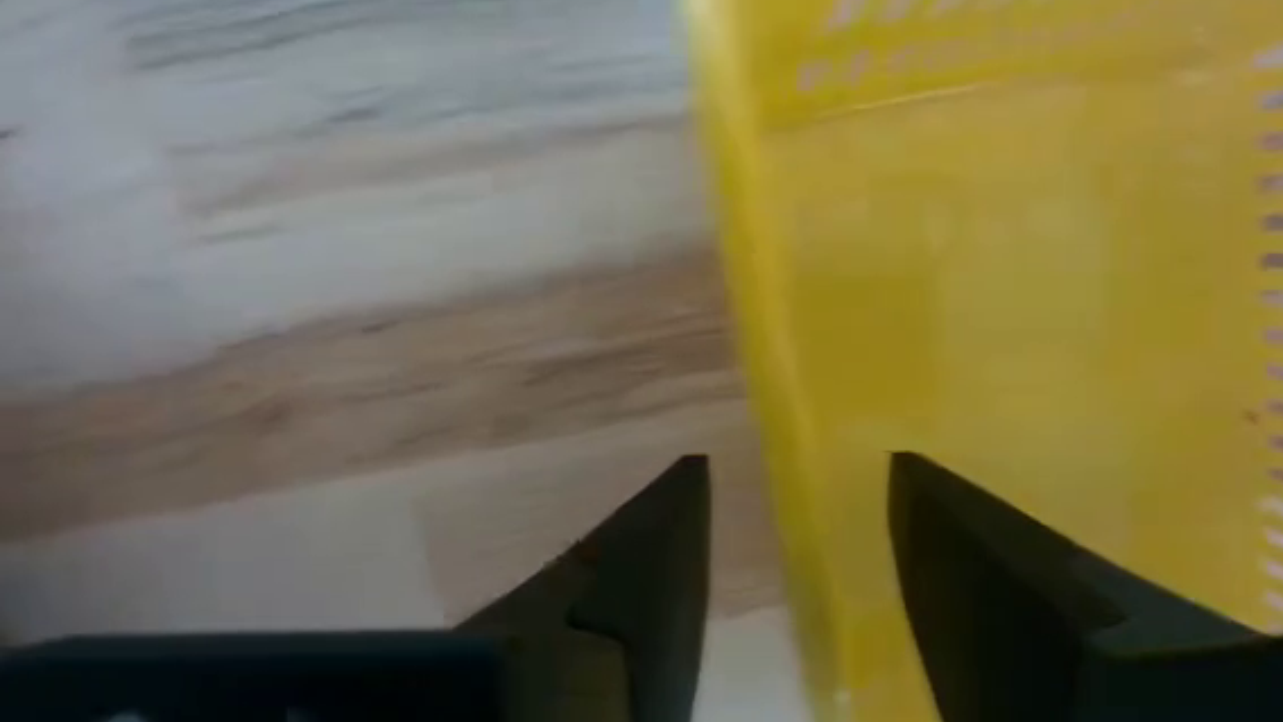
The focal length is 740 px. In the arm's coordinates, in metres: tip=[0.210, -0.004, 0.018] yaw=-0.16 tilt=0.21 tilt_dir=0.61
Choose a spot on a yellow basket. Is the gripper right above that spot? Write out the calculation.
Yellow basket: pixel (1082, 150)
Spot straight below the gripper: (762, 431)
Offset right in the image ≈ 0.063 m
Offset up in the image ≈ 0.052 m
Image right, in the arm's axes = (cos(yaw), sin(yaw)) = (cos(-0.16), sin(-0.16)) = (0.987, -0.159)
Image up, in the arm's axes = (-sin(yaw), cos(yaw)) = (0.159, 0.987)
Move = offset right · image right + offset up · image up = 0.063 · (0.987, -0.159) + 0.052 · (0.159, 0.987) = (0.070, 0.041) m
New position = tip + move = (0.210, -0.004) + (0.070, 0.041) = (0.280, 0.037) m
Length of the move = √(0.070² + 0.041²) = 0.081 m
Lined up (within 0.02 m)? 0.081 ≥ 0.02, so no
